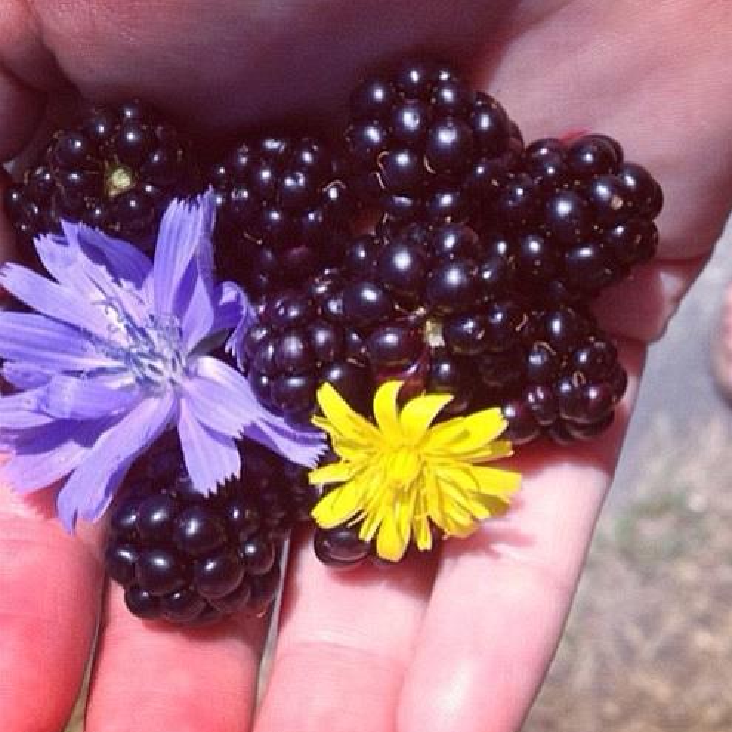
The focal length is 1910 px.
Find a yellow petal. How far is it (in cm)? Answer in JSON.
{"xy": [468, 432], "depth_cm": 20.1}
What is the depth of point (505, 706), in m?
0.197
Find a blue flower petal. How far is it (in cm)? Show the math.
Location: (113, 460)
Endpoints: (62, 525), (169, 394)
Apparent span = √((169 − 62)² + (525 − 394)²) = 169 px
Actual span ≈ 1.8 cm
Depth = focal length × actual span / apparent span = 1910 × 1.8 / 169 = 20.3 cm
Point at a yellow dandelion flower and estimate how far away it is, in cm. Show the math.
Location: (410, 469)
Endpoints: (312, 470), (519, 476)
Apparent span = √((519 − 312)² + (476 − 470)²) = 207 px
Actual span ≈ 2.2 cm
Depth = focal length × actual span / apparent span = 1910 × 2.2 / 207 = 20.3 cm
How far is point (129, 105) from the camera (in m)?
0.209
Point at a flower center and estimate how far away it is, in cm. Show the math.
Location: (150, 349)
Endpoints: (108, 305), (179, 380)
Apparent span = √((179 − 108)² + (380 − 305)²) = 103 px
Actual span ≈ 1.2 cm
Depth = focal length × actual span / apparent span = 1910 × 1.2 / 103 = 22.3 cm
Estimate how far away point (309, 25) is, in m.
0.211
